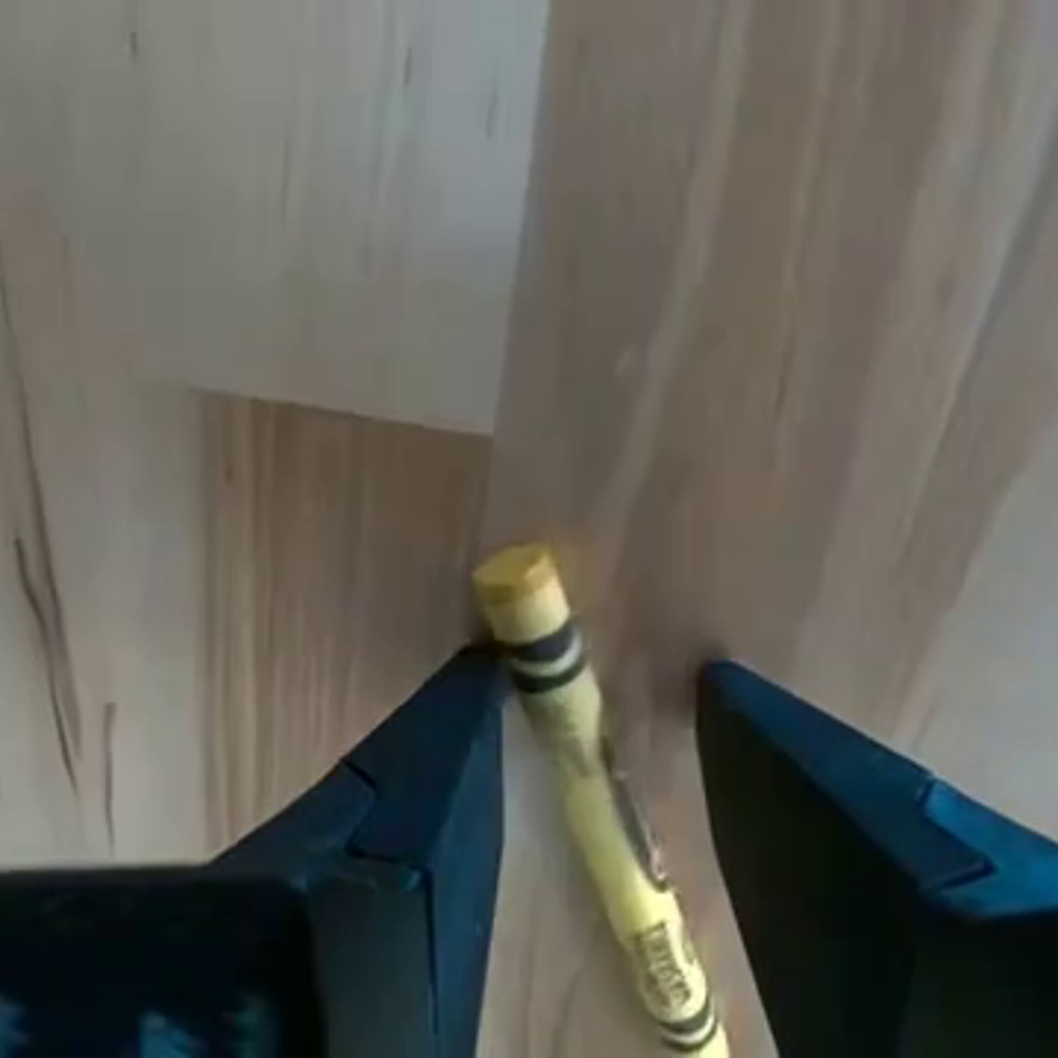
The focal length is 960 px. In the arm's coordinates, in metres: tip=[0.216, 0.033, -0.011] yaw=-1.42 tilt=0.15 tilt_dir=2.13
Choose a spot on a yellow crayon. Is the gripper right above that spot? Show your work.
Yellow crayon: pixel (521, 589)
Where the gripper would land: (625, 689)
Offset right in the image ≈ -0.011 m
Offset up in the image ≈ 0.015 m
Image right, in the arm's axes = (cos(yaw), sin(yaw)) = (cos(-1.42), sin(-1.42)) = (0.150, -0.989)
Image up, in the arm's axes = (-sin(yaw), cos(yaw)) = (0.989, 0.150)
Move = offset right × image right + offset up × image up = -0.011 × (0.150, -0.989) + 0.015 × (0.989, 0.150) = (0.013, 0.013) m
New position = tip + move = (0.216, 0.033) + (0.013, 0.013) = (0.229, 0.046) m
Distance to move = √(0.013² + 0.013²) = 0.018 m
Lined up (within 0.02 m)? 0.018 < 0.02, so yes
